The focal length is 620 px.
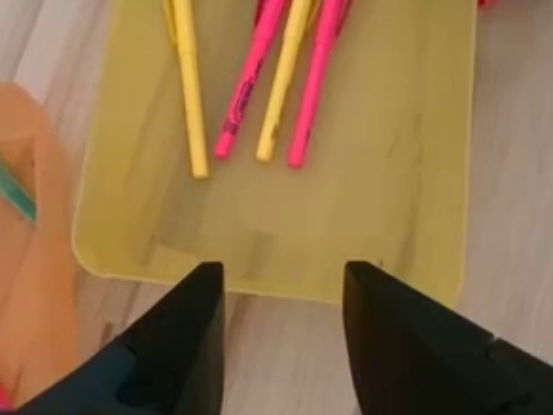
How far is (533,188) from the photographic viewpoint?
367 millimetres

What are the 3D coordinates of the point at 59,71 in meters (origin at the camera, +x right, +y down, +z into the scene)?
(-0.136, -0.085, 0.371)

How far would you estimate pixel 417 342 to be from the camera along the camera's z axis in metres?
0.075

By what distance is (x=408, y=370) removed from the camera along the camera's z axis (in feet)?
0.255

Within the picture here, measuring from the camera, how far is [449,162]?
1.204ft

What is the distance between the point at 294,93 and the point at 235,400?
18.1 cm

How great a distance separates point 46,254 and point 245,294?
0.391 feet

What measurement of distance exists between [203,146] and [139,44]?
7.9 cm

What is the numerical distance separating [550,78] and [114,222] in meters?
0.272

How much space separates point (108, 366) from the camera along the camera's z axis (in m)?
0.068

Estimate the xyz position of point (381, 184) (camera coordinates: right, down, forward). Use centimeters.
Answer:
(6.1, -1.4, 36.4)

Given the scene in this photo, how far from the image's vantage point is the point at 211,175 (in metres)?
0.362

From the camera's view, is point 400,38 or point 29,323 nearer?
point 29,323

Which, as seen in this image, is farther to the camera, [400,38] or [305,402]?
[400,38]

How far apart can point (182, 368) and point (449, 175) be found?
0.320 m

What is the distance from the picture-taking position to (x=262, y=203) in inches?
14.21

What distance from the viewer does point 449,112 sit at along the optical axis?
0.372 m

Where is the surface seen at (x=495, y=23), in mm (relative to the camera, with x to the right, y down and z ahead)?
(133, -113, 381)

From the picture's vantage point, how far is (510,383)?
0.214ft

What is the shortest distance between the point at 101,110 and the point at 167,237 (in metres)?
0.083
